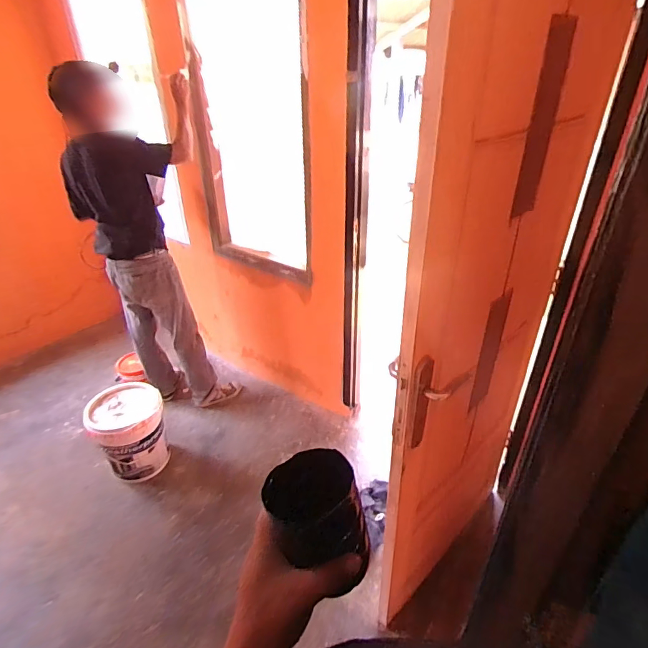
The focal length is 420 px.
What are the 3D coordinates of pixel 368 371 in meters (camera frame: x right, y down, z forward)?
(0.191, 0.204, 1.838)

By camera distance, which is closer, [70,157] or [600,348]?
[600,348]

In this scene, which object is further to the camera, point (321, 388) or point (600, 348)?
point (321, 388)

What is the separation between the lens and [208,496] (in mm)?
1642

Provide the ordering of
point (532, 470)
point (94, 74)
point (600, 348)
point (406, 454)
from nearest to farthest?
point (600, 348) < point (532, 470) < point (406, 454) < point (94, 74)

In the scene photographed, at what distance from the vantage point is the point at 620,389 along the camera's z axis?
0.330 m

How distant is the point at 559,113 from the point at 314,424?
146.3 cm

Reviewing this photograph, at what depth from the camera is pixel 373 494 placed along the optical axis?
1.561 m

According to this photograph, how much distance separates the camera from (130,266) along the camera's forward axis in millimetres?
1568

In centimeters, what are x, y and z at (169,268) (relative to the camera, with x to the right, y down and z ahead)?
(-58.5, -21.2, 160.7)

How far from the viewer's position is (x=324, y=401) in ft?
6.366

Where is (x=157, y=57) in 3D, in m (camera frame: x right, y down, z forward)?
(-0.631, -1.006, 1.604)

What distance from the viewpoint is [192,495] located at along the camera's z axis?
5.412ft

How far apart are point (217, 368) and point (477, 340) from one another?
1473 millimetres

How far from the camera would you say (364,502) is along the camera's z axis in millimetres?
1546

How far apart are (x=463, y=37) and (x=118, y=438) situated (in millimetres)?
1550

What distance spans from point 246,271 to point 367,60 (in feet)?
3.074

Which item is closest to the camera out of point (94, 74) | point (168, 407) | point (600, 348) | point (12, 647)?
point (600, 348)

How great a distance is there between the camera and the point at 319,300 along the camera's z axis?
1.793 m

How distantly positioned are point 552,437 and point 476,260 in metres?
0.498

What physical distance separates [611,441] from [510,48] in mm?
630

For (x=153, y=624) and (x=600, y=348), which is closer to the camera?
(x=600, y=348)

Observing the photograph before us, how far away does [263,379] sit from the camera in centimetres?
204.4
